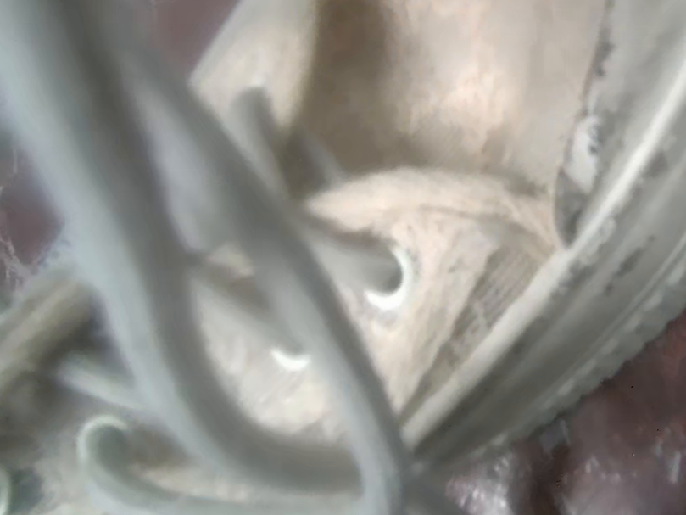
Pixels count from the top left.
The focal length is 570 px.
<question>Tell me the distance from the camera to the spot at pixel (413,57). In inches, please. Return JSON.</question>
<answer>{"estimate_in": 3.9}</answer>
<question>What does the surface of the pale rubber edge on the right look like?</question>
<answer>It is scuffed, with dark worn marks and small ridges along its outer side.</answer>
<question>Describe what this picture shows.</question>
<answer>It is a blurry close-up of a worn, off-white shoe with pale laces running through its eyelets, resting on a dark reddish-brown surface.</answer>
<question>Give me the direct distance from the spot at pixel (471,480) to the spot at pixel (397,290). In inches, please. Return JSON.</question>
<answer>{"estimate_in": 2.4}</answer>
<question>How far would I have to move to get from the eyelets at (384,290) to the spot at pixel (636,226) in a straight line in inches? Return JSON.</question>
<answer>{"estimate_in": 1.4}</answer>
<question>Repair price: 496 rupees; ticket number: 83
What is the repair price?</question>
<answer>The repair price is 496 rupees.</answer>
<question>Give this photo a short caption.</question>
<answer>Close-up of a worn, laced shoe</answer>
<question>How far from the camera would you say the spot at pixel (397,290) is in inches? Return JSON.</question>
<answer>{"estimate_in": 3.2}</answer>
